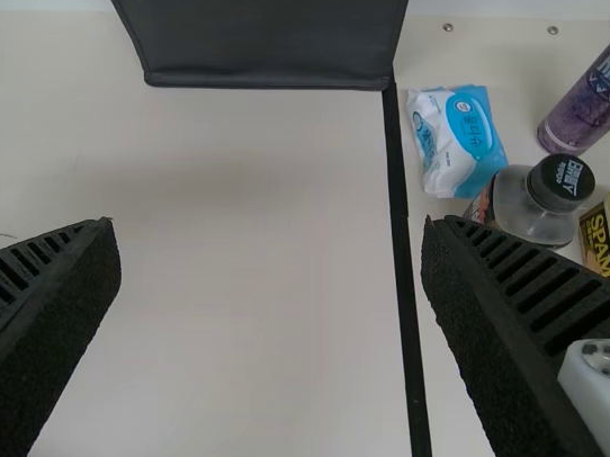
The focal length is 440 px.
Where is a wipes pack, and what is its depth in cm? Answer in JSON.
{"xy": [459, 140], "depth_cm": 45.2}
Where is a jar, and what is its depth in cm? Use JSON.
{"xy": [537, 203], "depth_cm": 32.5}
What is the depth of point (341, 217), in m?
0.47
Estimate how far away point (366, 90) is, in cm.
54.0
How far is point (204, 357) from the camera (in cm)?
40.6
